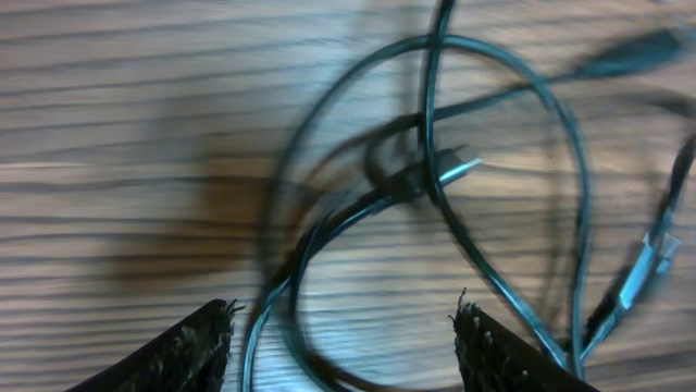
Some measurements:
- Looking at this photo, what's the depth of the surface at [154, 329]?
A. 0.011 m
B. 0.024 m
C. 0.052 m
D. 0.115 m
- D
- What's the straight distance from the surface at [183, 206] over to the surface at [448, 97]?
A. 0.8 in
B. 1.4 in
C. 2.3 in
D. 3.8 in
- D
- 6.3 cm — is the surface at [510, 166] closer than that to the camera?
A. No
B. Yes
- A
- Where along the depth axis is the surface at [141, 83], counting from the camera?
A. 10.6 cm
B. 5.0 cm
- A
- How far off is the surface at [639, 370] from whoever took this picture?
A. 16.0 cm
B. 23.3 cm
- A
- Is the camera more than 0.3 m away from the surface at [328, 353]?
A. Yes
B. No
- B
